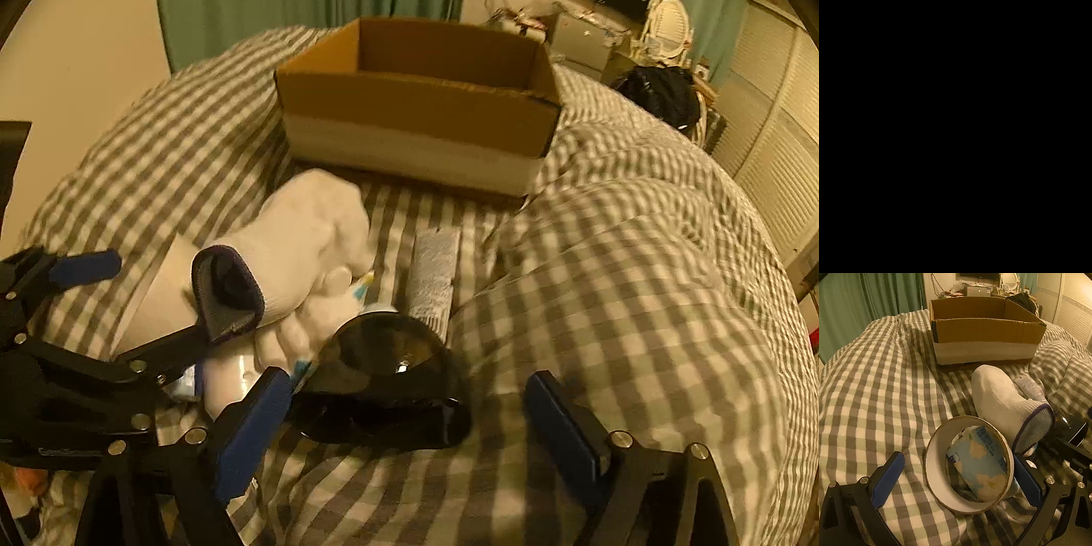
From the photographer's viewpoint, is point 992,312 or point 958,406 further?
point 992,312

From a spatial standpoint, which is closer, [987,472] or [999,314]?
[987,472]

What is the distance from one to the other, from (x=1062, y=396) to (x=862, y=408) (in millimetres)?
278

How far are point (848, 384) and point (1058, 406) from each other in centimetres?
29.8

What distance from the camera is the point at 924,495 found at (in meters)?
0.085

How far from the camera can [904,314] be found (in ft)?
1.210

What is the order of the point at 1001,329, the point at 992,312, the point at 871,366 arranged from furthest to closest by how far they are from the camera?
the point at 992,312 > the point at 1001,329 > the point at 871,366

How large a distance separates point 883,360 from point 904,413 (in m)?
0.101

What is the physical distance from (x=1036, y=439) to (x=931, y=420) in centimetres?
12.3

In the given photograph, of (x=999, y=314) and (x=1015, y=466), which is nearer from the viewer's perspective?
(x=1015, y=466)

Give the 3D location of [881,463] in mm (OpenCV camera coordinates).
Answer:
(-60, 43, 85)

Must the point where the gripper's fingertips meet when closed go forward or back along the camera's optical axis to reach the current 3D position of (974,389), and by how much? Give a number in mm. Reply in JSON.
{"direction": "forward", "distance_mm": 33}

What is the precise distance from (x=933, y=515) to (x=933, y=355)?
10.56 inches

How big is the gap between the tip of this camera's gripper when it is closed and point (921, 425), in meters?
0.050

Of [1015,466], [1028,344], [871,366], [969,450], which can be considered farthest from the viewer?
[1028,344]

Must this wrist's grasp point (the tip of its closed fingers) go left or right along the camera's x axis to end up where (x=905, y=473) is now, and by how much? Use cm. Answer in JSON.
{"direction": "left", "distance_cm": 4.3}

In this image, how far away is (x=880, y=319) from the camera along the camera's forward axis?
29.9cm

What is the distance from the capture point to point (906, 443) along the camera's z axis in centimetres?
11.6

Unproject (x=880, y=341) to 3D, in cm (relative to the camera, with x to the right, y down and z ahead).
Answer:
(-14.1, -13.0, 18.9)

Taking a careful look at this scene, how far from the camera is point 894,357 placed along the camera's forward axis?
0.190 meters

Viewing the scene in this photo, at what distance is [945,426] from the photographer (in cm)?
12.5

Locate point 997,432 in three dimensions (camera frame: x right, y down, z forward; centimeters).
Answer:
(3.2, 1.7, 9.3)

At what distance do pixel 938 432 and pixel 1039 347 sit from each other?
0.348 meters

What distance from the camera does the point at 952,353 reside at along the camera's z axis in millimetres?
208

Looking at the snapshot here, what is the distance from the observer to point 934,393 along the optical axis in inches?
7.26

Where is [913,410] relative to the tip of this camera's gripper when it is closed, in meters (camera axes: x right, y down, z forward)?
(-0.053, -0.041, 0.025)

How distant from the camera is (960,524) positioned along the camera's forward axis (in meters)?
0.079
